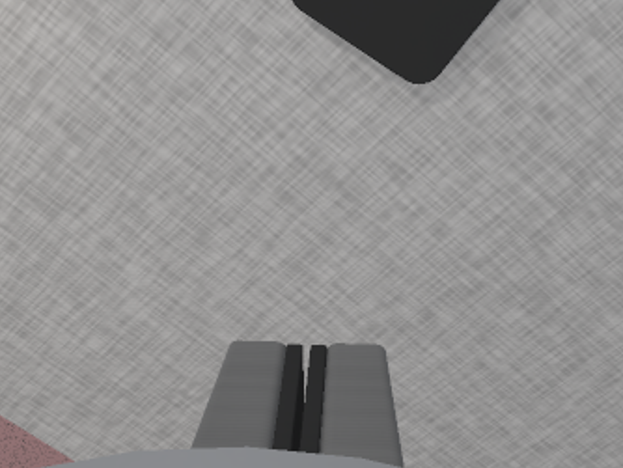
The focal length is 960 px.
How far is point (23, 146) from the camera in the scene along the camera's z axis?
0.426 metres

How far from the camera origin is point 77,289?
46.8 cm

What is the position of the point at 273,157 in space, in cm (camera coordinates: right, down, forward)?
(-1.7, -3.4, 42.2)

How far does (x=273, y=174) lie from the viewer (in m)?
0.426

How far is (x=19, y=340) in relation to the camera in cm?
48.7

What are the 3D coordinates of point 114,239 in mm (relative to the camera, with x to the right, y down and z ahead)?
(-92, 3, 450)

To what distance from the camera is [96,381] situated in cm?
49.9

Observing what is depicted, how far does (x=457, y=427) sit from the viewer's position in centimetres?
50.2

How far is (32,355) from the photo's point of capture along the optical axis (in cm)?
49.2

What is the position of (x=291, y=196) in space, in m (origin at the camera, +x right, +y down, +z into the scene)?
(-0.009, -0.017, 0.432)

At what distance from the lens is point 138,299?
0.468 m

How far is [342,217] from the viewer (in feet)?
1.431
